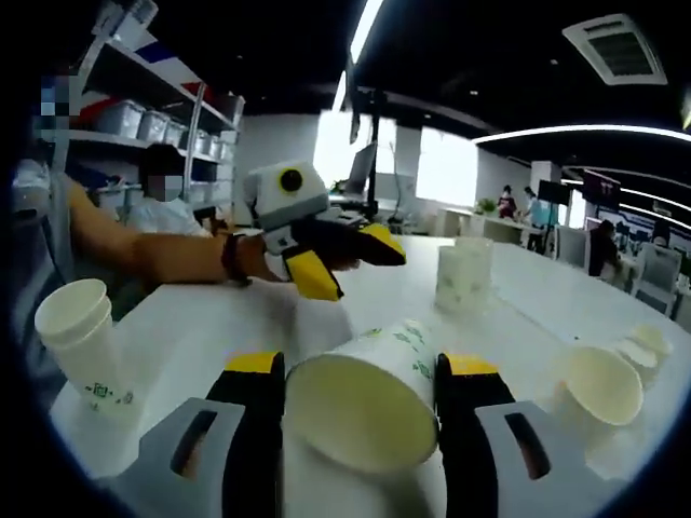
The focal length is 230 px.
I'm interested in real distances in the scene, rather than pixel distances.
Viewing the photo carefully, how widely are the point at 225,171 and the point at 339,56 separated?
2.450 meters

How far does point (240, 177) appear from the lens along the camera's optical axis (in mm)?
4000

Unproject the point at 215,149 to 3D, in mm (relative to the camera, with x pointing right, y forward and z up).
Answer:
(-1721, 2201, 1259)

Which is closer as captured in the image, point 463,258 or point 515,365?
point 515,365

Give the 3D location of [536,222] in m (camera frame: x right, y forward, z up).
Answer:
(2.991, 2.934, 0.495)

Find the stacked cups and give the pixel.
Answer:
(86,345)

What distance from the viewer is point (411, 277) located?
424mm

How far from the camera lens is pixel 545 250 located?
2813 millimetres

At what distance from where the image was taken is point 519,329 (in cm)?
24.1

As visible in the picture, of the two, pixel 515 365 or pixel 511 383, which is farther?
pixel 515 365

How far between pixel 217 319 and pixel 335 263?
156 millimetres

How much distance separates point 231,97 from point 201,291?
3.549 metres

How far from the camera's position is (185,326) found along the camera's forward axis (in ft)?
0.641

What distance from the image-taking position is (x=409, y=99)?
334.1 cm

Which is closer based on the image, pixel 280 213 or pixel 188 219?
pixel 280 213

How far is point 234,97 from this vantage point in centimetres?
243.0

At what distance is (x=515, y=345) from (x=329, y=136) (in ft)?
15.204

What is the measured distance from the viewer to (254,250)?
281 mm
